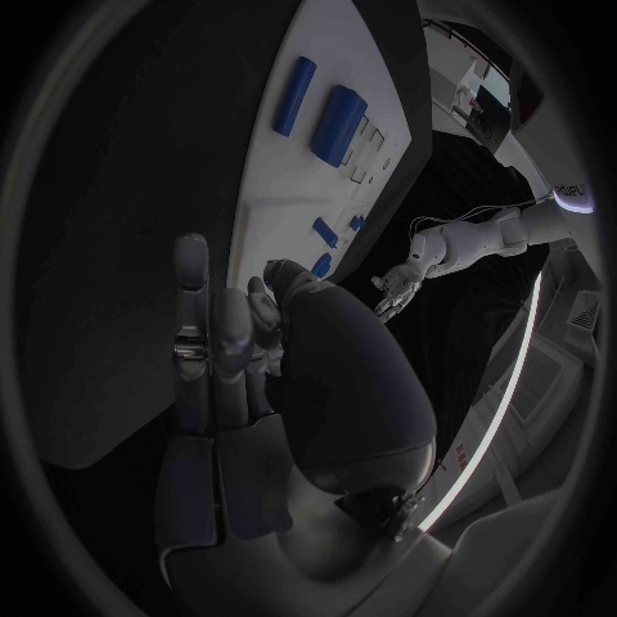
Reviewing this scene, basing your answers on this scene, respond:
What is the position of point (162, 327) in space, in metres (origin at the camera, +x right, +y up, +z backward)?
(-0.153, -0.016, -0.150)

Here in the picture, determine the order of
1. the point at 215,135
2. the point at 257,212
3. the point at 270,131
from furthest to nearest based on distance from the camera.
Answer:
the point at 257,212, the point at 270,131, the point at 215,135

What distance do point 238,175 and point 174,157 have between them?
0.05m

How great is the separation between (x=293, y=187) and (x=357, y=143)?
0.09 m

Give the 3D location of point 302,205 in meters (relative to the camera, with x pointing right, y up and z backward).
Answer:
(-0.001, 0.093, -0.181)

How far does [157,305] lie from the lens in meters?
0.13

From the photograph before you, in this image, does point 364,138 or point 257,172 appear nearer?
point 257,172

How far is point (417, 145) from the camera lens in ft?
1.09

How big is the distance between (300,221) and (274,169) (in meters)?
0.07

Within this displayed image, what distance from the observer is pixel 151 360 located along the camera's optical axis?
6.26 inches

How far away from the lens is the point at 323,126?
0.12 meters

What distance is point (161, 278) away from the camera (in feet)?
0.39

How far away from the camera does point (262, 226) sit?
0.512ft

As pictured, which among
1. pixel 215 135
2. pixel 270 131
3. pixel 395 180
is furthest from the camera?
pixel 395 180

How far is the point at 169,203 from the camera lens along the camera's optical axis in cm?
8.9

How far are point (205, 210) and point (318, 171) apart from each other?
129 millimetres

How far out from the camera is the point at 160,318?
5.55 inches

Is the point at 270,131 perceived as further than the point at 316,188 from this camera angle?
No

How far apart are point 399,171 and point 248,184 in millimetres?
445

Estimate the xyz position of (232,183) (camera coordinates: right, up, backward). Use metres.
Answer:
(-0.057, 0.080, -0.118)

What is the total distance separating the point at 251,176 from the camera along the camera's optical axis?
0.399 ft

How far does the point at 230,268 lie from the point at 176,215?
8.1 cm
